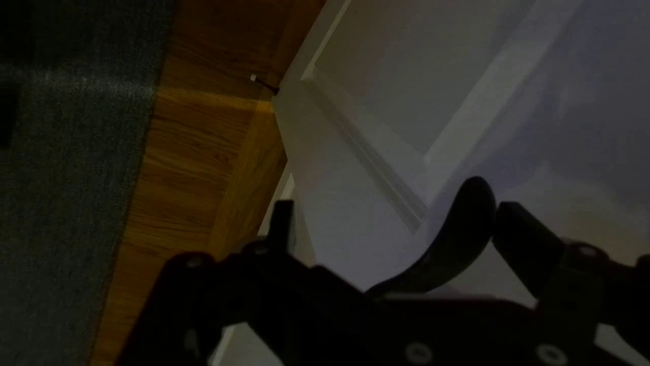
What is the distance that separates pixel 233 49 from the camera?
970 millimetres

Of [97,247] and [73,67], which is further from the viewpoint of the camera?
[97,247]

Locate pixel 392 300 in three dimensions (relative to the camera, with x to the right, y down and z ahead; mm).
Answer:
(17, 29, 94)

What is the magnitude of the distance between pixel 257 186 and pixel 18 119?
0.617 meters

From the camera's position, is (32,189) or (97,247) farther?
(97,247)

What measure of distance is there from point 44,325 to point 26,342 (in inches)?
3.62

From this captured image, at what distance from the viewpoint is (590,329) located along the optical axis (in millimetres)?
76

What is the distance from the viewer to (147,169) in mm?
1053

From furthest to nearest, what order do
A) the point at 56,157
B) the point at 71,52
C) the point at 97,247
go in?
the point at 97,247
the point at 56,157
the point at 71,52

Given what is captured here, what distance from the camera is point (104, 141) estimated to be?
0.994 m

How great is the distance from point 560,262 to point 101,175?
115.2cm

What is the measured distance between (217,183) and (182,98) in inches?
10.43

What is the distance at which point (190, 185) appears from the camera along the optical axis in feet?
3.617

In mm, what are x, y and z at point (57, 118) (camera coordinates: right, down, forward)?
(-683, -167, 944)

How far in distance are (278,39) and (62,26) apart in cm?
50.0

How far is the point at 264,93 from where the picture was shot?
3.396ft

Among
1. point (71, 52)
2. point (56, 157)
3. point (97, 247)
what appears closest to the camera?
point (71, 52)

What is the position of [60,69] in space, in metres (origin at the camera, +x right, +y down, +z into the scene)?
(-0.644, -0.276, 0.901)

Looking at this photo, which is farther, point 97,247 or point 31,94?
point 97,247

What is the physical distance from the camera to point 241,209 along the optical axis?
117.1 centimetres

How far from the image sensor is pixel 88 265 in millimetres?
1136

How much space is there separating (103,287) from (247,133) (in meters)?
0.682

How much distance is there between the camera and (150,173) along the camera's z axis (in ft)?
3.481
